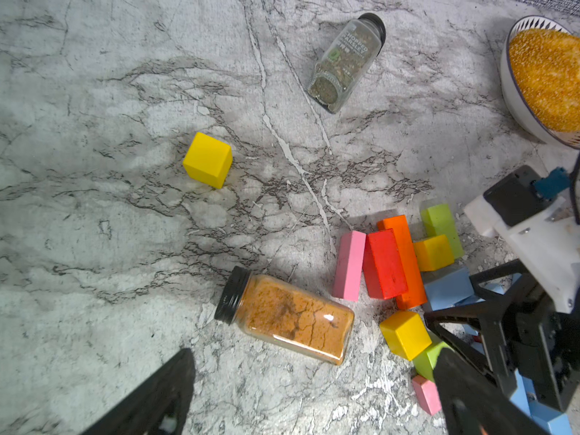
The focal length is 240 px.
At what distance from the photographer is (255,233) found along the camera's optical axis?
0.757 feet

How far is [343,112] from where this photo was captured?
0.28m

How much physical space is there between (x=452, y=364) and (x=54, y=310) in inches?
10.04

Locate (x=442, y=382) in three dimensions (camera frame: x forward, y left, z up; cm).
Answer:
(8.2, -5.5, -5.5)

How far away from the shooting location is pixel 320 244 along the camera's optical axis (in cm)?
24.0

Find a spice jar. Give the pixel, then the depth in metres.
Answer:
[289, 318], 0.182 metres

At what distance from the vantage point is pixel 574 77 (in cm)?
27.4

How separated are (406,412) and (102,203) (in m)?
0.32

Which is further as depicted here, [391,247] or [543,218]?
[391,247]

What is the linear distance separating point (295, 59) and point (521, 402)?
42.1 cm

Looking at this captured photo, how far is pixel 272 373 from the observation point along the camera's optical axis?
20.9 cm

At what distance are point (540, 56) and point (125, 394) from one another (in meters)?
0.55

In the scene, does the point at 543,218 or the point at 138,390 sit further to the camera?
the point at 543,218

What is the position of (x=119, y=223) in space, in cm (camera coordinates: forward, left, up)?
(21.2, 13.8, -0.5)

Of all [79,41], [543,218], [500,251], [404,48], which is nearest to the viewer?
[543,218]

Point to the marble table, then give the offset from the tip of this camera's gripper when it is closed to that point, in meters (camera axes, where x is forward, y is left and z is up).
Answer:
(67, 263), offset (0.106, 0.176, 0.019)

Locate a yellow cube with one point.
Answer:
(207,159)

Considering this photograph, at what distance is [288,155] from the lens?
25.3cm

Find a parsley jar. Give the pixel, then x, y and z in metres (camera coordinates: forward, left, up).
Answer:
(347, 62), at (0.242, -0.058, 0.146)

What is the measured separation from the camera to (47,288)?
195 millimetres

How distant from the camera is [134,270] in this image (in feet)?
0.68
